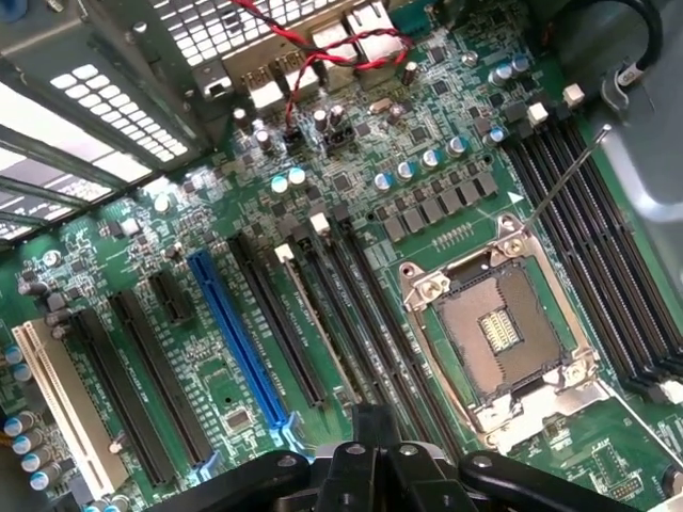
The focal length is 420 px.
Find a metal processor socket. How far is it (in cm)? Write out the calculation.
Pixel: (502, 340)
Opposite edges: (462, 258), (544, 421)
Size in the image = √((544 - 462)² + (421 - 258)²) = 182 px
Real size ≈ 8.7 cm
Depth = focal length × real size / size in the image = 420 × 8.7 / 182 = 20.1 cm
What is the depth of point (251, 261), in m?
0.195
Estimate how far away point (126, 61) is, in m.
0.119
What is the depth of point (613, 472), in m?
0.211
